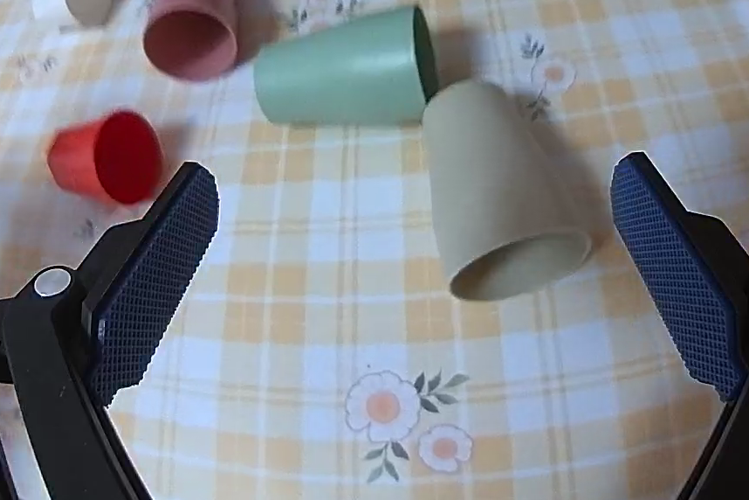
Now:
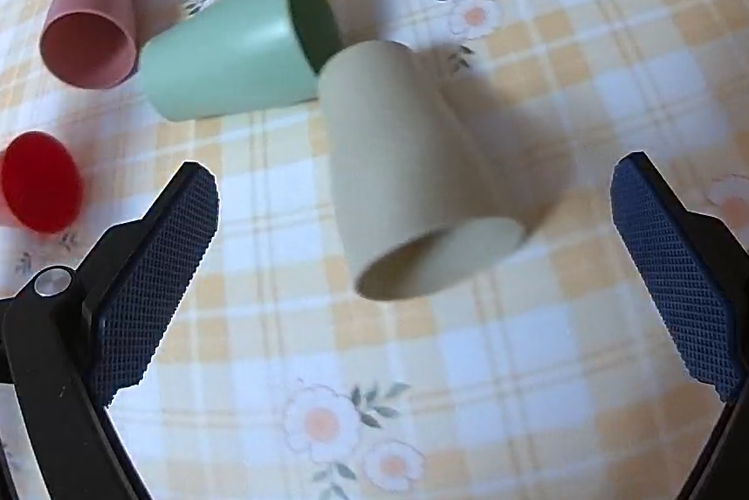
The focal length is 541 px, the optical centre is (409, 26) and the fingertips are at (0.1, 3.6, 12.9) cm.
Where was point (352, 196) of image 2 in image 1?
[451, 208]
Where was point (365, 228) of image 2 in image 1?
[461, 235]
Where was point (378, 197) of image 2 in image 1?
[475, 211]
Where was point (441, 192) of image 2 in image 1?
[526, 214]
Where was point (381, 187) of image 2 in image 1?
[478, 203]
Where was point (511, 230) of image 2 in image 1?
[580, 252]
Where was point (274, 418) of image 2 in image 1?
[338, 399]
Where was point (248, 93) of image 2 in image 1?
[359, 109]
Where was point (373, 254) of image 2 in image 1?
[468, 257]
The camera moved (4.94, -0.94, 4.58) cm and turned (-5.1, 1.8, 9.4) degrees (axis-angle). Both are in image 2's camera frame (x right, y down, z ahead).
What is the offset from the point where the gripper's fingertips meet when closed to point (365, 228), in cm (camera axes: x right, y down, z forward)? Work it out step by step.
In image 1: (461, 235)
Lens distortion: too large to triangulate
Depth by eye ≈ 18.7 cm
Right of the camera ≈ -1.6 cm
Down from the camera ≈ 7.3 cm
Offset = (right, down, depth) − fingertips = (-1.6, 7.3, 18.7) − (0.1, 3.6, 12.9) = (-1.7, 3.7, 5.8) cm
Between the fingers? no
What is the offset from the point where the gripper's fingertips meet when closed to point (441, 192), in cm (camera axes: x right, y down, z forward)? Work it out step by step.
In image 1: (526, 214)
Lens distortion: too large to triangulate
Depth by eye ≈ 18.5 cm
Right of the camera ≈ 1.1 cm
Down from the camera ≈ 5.9 cm
Offset = (right, down, depth) − fingertips = (1.1, 5.9, 18.5) − (0.1, 3.6, 12.9) = (1.0, 2.3, 5.6) cm
Between the fingers? no
